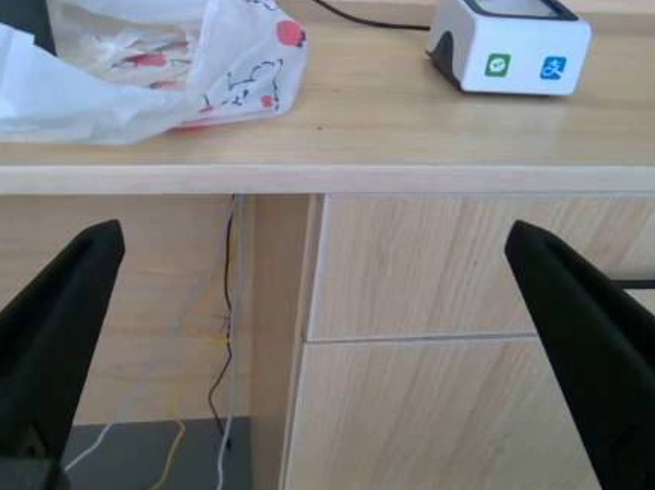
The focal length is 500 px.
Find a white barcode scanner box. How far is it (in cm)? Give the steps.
Position in the image: (510, 40)
Edge pixels: (430, 35), (589, 42)
Apparent size = sqrt((589 - 430)^2 + (42 - 35)^2) = 159 px
Actual size ≈ 12.6 cm
Distance = focal length * actual size / apparent size = 500 * 12.6 / 159 = 39.6 cm
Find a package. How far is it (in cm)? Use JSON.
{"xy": [109, 97], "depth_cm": 22.8}
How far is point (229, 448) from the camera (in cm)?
110.6
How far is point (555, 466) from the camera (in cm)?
54.9
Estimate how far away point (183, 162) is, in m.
0.29
